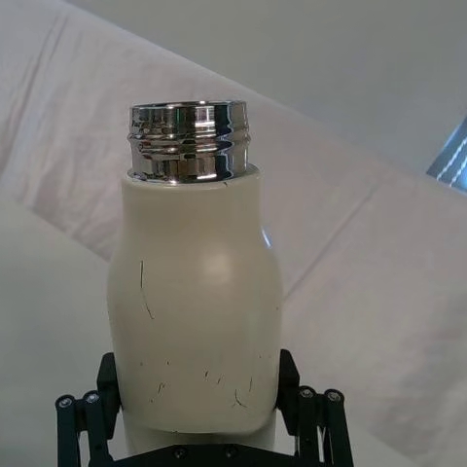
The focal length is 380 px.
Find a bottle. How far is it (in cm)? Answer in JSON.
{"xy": [195, 294], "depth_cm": 11.8}
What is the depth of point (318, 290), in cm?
52.4
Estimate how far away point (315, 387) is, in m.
0.548
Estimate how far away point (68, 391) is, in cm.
32.4
